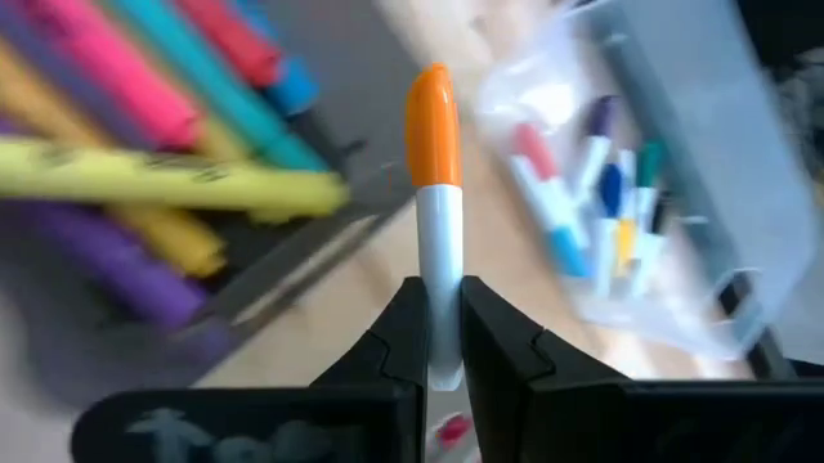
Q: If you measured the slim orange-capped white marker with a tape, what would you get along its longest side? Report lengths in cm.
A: Around 8.6 centimetres
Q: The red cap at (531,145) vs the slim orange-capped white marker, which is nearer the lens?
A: The slim orange-capped white marker
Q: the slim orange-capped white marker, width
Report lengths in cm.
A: Around 1.1 centimetres
